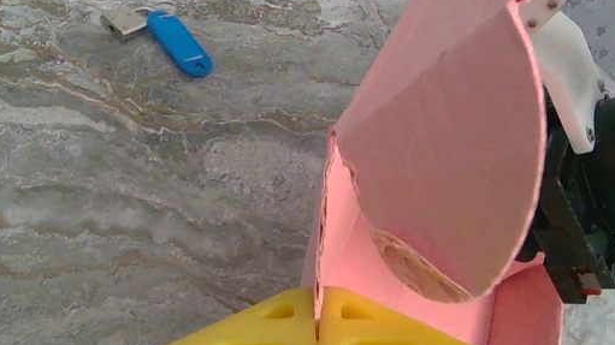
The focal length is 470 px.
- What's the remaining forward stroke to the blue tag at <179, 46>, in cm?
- 19.6 cm
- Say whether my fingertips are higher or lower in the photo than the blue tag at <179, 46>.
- lower
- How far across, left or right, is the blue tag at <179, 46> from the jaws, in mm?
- 77 mm to the left
